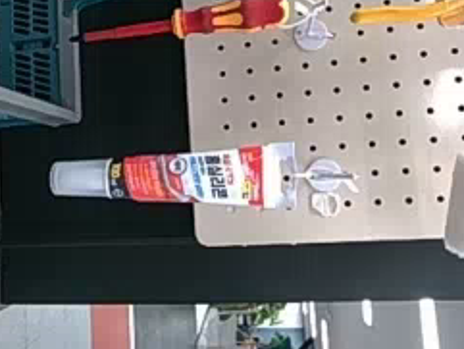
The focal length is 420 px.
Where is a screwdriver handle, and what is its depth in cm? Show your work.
Location: (255, 12)
Edge pixels: (171, 19), (288, 10)
Size in the image = √((288 - 171)² + (19 - 10)²) = 117 px
Real size ≈ 10.0 cm
Depth = focal length × real size / size in the image = 420 × 10.0 / 117 = 35.9 cm
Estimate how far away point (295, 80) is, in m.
0.440
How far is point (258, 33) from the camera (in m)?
0.452
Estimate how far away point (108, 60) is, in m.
0.521
